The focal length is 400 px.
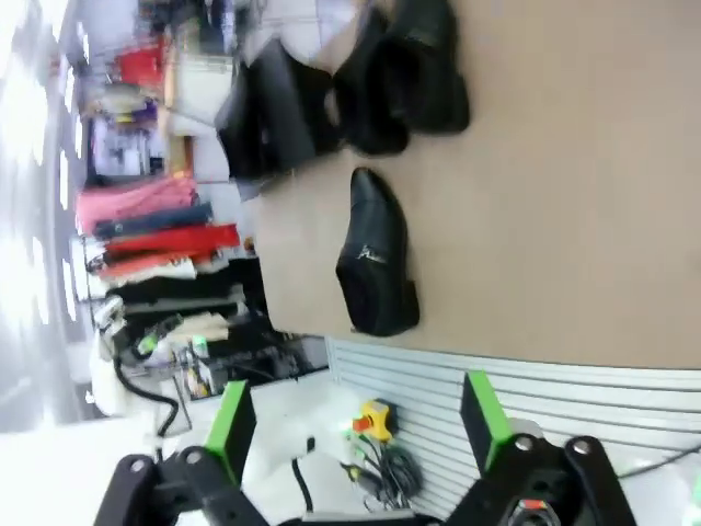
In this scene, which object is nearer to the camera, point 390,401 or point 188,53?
point 390,401

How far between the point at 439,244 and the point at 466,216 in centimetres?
6.4

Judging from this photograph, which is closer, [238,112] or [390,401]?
[238,112]

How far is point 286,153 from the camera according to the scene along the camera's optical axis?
2.464 feet

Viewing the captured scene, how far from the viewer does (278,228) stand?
1.01 metres

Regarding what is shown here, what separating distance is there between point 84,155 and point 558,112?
19.114ft

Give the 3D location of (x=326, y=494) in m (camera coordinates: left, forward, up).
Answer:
(0.077, 1.147, -0.726)

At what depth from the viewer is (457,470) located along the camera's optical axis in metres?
0.76

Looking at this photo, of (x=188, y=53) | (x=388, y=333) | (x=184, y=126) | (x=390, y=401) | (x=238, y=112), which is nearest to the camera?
(x=388, y=333)

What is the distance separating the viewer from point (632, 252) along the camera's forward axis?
1.050ft

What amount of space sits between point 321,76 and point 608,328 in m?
0.63

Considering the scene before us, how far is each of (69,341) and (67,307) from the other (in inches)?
18.43

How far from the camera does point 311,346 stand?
3.08 meters

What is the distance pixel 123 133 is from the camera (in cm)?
464.2

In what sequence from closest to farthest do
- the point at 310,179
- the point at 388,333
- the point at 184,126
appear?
the point at 388,333 < the point at 310,179 < the point at 184,126

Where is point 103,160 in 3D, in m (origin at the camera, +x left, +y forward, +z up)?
(3.432, 4.643, 1.522)

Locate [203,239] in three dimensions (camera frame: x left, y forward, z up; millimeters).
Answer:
(809, 2081, 169)

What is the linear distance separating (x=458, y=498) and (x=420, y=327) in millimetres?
462

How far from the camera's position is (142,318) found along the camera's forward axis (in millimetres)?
1923

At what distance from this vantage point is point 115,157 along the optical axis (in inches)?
186.69

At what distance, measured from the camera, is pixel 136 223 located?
1.79 meters

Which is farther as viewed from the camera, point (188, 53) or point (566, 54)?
point (188, 53)

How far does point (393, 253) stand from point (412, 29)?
31.3 centimetres
